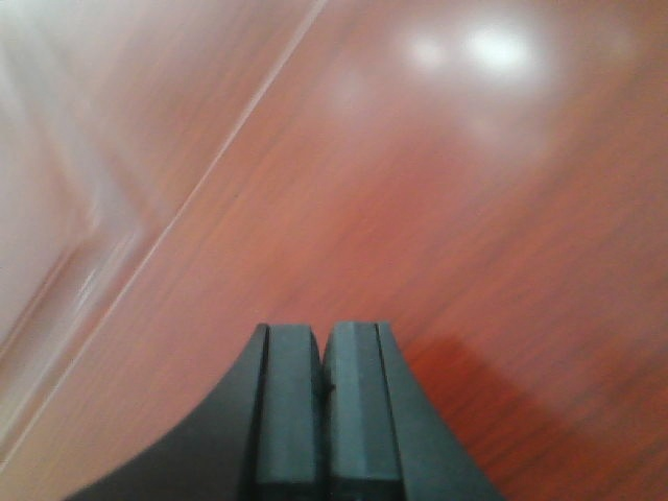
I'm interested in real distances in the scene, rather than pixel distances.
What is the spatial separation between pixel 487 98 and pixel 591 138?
0.028m

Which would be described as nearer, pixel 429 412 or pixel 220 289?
pixel 429 412

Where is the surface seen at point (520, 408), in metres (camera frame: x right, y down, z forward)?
(0.046, 0.042, 0.123)

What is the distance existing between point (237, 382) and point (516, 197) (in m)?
0.083

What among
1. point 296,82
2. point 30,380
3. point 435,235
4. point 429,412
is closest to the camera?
point 429,412

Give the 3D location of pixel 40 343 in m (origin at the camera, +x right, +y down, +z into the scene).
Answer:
(-0.113, 0.046, 0.208)

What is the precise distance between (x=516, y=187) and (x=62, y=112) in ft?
0.702

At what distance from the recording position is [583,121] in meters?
0.126

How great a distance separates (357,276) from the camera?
15.2 cm

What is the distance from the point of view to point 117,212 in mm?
212

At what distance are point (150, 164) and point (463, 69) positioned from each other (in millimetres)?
130

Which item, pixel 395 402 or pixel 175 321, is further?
pixel 175 321

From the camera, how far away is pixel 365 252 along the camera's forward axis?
0.498 ft

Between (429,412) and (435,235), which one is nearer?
(429,412)

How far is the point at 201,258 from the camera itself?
18.4cm

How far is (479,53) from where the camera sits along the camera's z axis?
142mm

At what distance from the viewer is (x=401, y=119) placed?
0.500ft

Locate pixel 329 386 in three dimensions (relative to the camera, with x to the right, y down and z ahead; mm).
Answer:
(1, 29, 93)

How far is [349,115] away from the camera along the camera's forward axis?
0.163 metres

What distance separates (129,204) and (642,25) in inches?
7.09

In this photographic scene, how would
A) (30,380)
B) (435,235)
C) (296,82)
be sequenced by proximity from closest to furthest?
(435,235)
(296,82)
(30,380)

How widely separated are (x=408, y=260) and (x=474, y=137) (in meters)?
0.038

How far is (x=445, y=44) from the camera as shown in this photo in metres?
0.148
